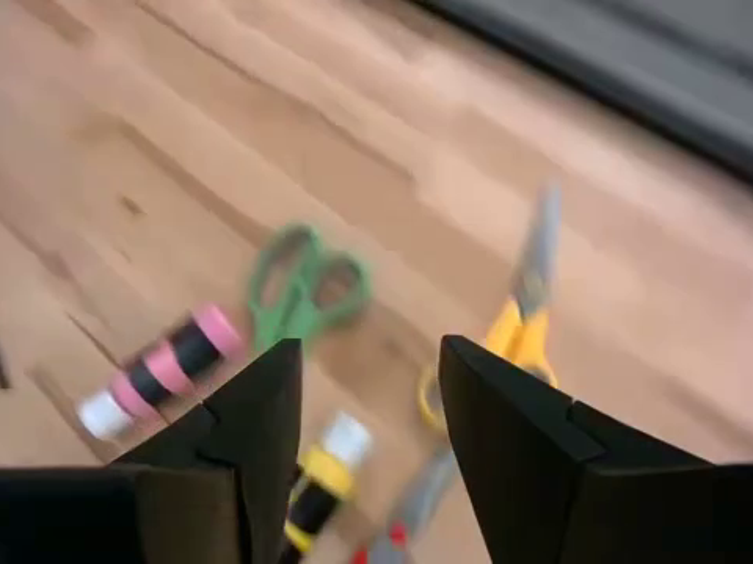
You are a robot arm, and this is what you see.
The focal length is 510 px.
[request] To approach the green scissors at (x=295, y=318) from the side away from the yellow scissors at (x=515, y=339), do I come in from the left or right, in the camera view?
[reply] left
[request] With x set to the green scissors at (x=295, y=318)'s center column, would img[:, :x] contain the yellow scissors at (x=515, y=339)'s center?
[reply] no
